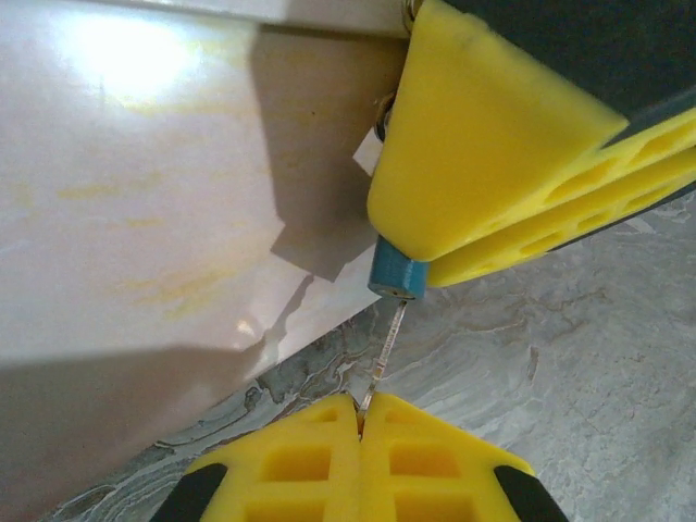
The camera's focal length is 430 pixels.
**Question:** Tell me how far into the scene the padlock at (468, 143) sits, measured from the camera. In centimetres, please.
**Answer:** Roughly 6.5 centimetres from the viewpoint.

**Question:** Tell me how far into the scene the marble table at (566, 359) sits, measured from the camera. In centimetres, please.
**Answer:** Roughly 25.5 centimetres from the viewpoint.

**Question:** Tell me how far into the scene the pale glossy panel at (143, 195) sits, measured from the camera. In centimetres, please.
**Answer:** Roughly 6.6 centimetres from the viewpoint.

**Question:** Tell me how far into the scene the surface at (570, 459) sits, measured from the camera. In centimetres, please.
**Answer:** Roughly 21.4 centimetres from the viewpoint.

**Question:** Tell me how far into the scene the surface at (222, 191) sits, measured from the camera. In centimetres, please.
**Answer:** Roughly 7.8 centimetres from the viewpoint.

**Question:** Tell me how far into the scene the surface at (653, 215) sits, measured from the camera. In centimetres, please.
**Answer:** Roughly 41.3 centimetres from the viewpoint.

